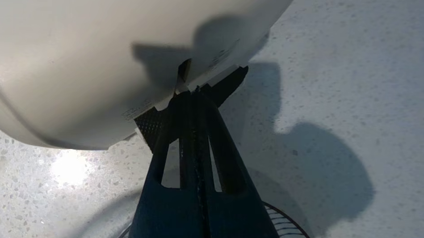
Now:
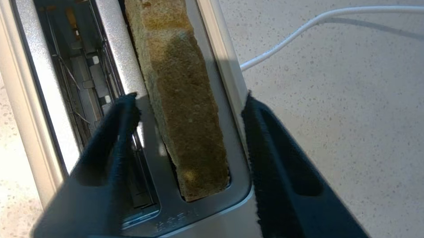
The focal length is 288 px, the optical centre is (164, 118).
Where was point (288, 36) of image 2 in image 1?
out of view
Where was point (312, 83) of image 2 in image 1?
out of view
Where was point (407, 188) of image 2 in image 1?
out of view
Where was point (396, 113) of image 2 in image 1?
out of view
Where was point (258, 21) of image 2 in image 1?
out of view
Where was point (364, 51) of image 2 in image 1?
out of view
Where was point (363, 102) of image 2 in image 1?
out of view
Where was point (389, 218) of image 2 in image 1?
out of view
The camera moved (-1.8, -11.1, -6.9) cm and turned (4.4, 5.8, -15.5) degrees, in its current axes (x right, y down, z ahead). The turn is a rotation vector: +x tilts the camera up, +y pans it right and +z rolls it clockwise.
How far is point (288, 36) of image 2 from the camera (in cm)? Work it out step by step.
In image 1: out of view, so can't triangulate
Depth by eye ≈ 35.4 cm
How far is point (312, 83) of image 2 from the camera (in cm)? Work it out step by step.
In image 1: out of view, so can't triangulate
Depth by eye ≈ 36.0 cm
